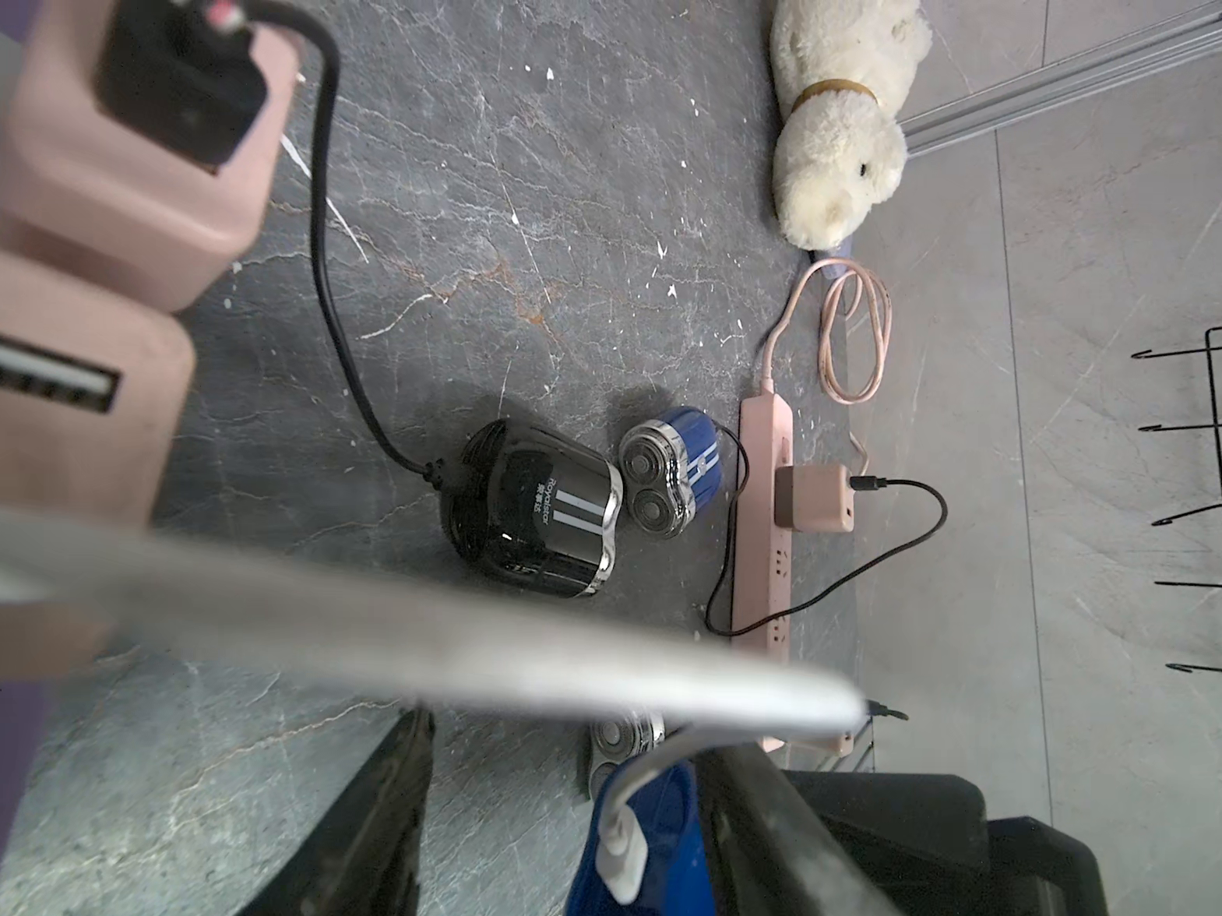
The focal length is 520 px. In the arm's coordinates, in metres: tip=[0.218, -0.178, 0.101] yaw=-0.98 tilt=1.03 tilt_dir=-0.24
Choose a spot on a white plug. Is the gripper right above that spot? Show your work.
White plug: pixel (619, 859)
Where the gripper would land: (326, 667)
Offset right in the image ≈ 0.011 m
Offset up in the image ≈ -0.022 m
Image right, in the arm's axes = (cos(yaw), sin(yaw)) = (cos(-0.98), sin(-0.98)) = (0.557, -0.830)
Image up, in the arm's axes = (-sin(yaw), cos(yaw)) = (0.830, 0.557)
Move = offset right * image right + offset up * image up = 0.011 * (0.557, -0.830) + (-0.022) * (0.830, 0.557) = (-0.012, -0.021) m
Goal = tip + move = (0.218, -0.178) + (-0.012, -0.021) = (0.206, -0.199) m
Distance to move = sqrt((-0.012)^2 + (-0.021)^2) = 0.024 m
Lined up (within 0.02 m)? 0.024 >= 0.02, so no
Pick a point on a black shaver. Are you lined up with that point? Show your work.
Black shaver: pixel (532, 510)
Where the gripper would land: (326, 667)
Offset right in the image ≈ 0.051 m
Offset up in the image ≈ 0.042 m
Image right, in the arm's axes = (cos(yaw), sin(yaw)) = (cos(-0.98), sin(-0.98)) = (0.557, -0.830)
Image up, in the arm's axes = (-sin(yaw), cos(yaw)) = (0.830, 0.557)
Move = offset right * image right + offset up * image up = 0.051 * (0.557, -0.830) + 0.042 * (0.830, 0.557) = (0.063, -0.019) m
Goal = tip + move = (0.218, -0.178) + (0.063, -0.019) = (0.281, -0.197) m
Distance to move = sqrt(0.063^2 + (-0.019)^2) = 0.066 m
Lined up (within 0.02 m)? 0.066 >= 0.02, so no
